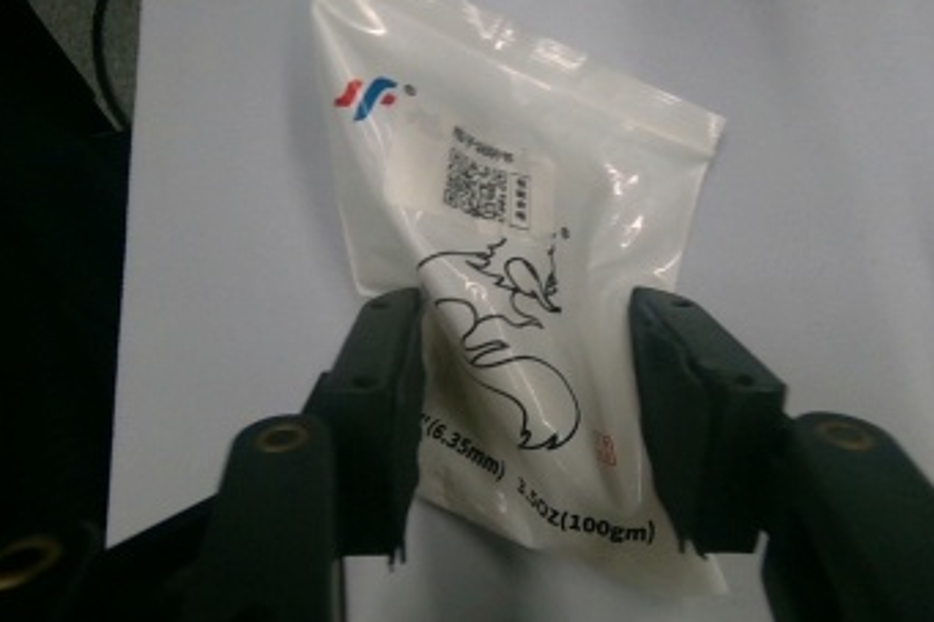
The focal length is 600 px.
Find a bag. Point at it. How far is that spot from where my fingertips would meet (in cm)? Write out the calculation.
Where the fingertips would meet: pixel (520, 333), depth ~ 11.2 cm
Bag: pixel (516, 300), depth ~ 8.7 cm
Forward = object depth - fingertip depth = 8.7 - 11.2 = -2.5 cm
Right of the fingertips ~ -0.3 cm
Down from the fingertips ~ -0.6 cm
Total distance = sqrt(forward**2 + right**2 + down**2) = sqrt((-2.5)**2 + (-0.3)**2 + (-0.6)**2) = 2.6 cm
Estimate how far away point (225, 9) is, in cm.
12.7
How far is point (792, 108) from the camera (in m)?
0.12
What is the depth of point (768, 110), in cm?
11.7
